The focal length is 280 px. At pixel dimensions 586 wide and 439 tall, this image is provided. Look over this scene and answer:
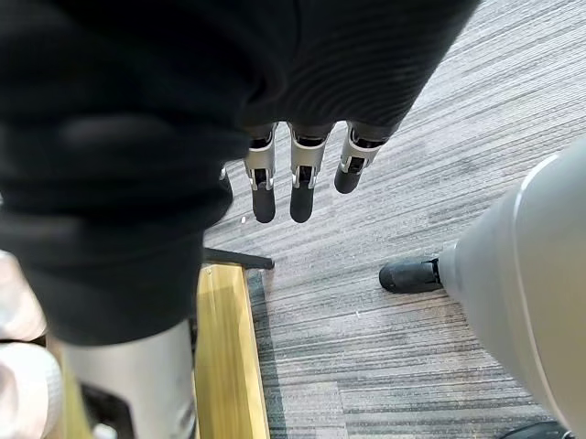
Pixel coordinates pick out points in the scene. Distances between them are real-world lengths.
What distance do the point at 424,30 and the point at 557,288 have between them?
11.0 cm

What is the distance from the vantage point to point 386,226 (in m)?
0.508

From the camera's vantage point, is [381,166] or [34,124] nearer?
[34,124]

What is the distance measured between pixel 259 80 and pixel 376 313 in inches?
19.92

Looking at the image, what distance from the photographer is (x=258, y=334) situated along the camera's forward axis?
1.948ft

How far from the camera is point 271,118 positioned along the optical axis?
0.073 m

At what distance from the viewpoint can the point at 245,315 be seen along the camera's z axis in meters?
0.512

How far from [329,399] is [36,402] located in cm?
44.7

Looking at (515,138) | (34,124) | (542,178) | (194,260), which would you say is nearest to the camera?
(34,124)

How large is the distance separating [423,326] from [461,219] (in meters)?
0.188

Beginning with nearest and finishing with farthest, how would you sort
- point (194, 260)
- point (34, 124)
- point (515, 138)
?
point (34, 124)
point (194, 260)
point (515, 138)

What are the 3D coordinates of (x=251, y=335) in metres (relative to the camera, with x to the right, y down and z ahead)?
(-0.062, 0.194, 0.505)

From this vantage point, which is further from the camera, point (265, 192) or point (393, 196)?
point (393, 196)

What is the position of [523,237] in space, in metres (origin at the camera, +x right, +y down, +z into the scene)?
(0.104, 0.003, 0.119)

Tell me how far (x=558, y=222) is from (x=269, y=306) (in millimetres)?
535

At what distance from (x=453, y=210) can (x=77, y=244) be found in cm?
52.5

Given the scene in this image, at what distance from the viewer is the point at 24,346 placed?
218mm

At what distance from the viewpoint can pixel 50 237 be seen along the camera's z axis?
4.1 cm

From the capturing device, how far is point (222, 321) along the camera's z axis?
1.718 feet

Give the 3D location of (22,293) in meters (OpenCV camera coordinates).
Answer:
(-0.216, 0.052, 0.223)

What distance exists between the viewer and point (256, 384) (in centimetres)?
48.1

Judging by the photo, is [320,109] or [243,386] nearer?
[320,109]

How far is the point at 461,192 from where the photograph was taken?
460 mm
